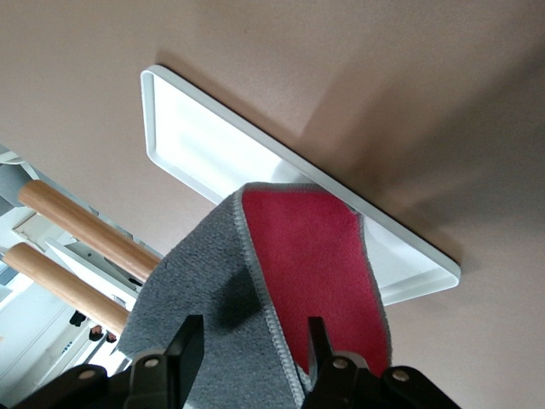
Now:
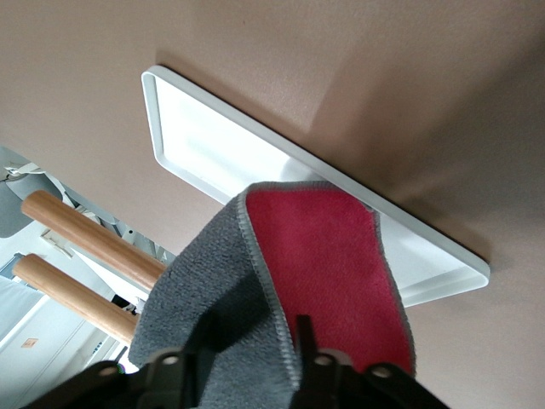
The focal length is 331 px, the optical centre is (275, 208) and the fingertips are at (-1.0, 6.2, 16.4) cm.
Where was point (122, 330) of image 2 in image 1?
[111, 319]
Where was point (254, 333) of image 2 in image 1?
[246, 325]
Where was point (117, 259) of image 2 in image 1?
[112, 249]
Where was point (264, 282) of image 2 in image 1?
[255, 277]
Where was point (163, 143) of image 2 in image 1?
[155, 140]
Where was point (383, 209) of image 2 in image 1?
[367, 212]
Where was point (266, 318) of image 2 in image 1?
[257, 312]
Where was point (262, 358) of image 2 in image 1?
[253, 349]
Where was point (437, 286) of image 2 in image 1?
[412, 286]
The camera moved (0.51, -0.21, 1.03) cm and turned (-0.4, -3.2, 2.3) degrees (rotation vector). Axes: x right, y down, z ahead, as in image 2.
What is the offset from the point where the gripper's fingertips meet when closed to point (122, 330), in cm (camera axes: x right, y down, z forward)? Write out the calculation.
In image 1: (111, 319)
Lens distortion: small
Without the rotation = (111, 319) rotated by (0.4, 3.2, -2.3) degrees = (138, 320)
Disparity in x = 138 - 122 = 16 px
Pixels from centre = 138 - 275 = -137 px
Depth = (focal length * move right - pixels from centre * move ahead) / disparity = (331 * 0.51 - (-137) * 1.03) / 16 = (168.81 - (-141.11)) / 16 = 309.92 / 16 = 19.4 cm
Right of the camera = (x - centre x) * depth / focal length = (122 - 275) * 19.4 / 331 = -9.0 cm
Down from the camera = (y - centre y) * depth / focal length = (330 - 208) * 19.4 / 331 = 7.2 cm
From the fingertips = (right, down, depth) - fingertips = (-9.0, 7.2, 19.4) - (-1.0, 6.2, 16.4) = (-8.0, 1.0, 3.0) cm
Between the fingers? no
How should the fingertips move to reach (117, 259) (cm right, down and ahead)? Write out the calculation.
In image 1: (112, 249)
Lens distortion: small
Without the rotation = (112, 249) rotated by (0.4, 3.2, -2.3) degrees = (136, 252)
Disparity in x = 136 - 117 = 19 px
Pixels from centre = 136 - 275 = -139 px
Depth = (focal length * move right - pixels from centre * move ahead) / disparity = (331 * 0.51 - (-139) * 1.03) / 19 = (168.81 - (-143.17)) / 19 = 311.98 / 19 = 16.4 cm
Right of the camera = (x - centre x) * depth / focal length = (117 - 275) * 16.4 / 331 = -7.8 cm
Down from the camera = (y - centre y) * depth / focal length = (259 - 208) * 16.4 / 331 = 2.5 cm
From the fingertips = (right, down, depth) - fingertips = (-7.8, 2.5, 16.4) - (-1.0, 6.2, 16.4) = (-6.8, -3.7, 0.0) cm
Between the fingers? no
